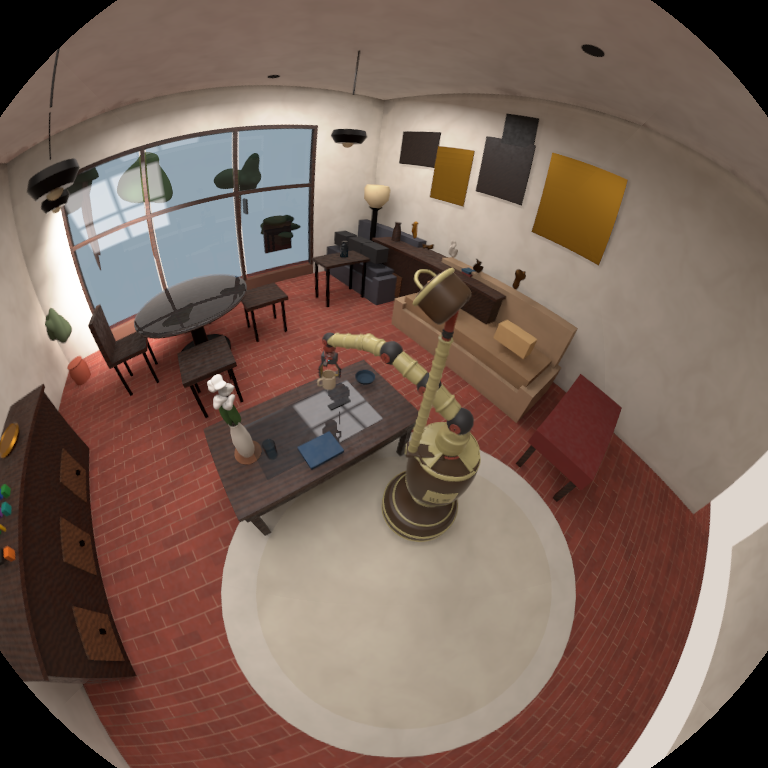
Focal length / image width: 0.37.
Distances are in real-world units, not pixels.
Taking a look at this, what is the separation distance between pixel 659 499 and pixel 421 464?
3224 mm

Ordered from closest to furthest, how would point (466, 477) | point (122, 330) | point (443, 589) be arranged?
point (466, 477)
point (443, 589)
point (122, 330)

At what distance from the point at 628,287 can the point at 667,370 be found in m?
0.979

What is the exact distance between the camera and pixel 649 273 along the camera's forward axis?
5.725 feet

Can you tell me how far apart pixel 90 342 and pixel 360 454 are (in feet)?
14.679

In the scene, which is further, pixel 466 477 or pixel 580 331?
pixel 580 331

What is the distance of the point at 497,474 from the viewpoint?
2.182 metres

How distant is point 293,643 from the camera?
44.27 inches

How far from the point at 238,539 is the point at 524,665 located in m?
2.171

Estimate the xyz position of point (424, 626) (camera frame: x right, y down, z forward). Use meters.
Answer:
(0.254, 1.519, 1.294)

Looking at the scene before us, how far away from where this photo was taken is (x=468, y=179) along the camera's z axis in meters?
2.889

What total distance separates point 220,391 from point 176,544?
1.349 m

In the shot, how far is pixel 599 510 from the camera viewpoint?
75.46 inches

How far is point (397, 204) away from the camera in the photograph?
4042 millimetres

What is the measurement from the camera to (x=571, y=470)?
1.755m

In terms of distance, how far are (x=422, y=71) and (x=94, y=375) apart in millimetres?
5504

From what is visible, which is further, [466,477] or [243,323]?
[243,323]

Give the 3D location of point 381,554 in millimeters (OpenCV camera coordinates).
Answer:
(-17, 1138, 1647)

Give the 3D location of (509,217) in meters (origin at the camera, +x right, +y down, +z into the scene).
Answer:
(1.519, -2.016, 2.767)

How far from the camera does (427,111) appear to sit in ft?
8.850

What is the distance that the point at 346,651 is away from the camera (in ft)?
3.729

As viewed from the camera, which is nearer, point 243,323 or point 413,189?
point 243,323

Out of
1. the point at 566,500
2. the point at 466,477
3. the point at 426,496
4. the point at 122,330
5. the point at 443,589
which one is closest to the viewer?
the point at 466,477
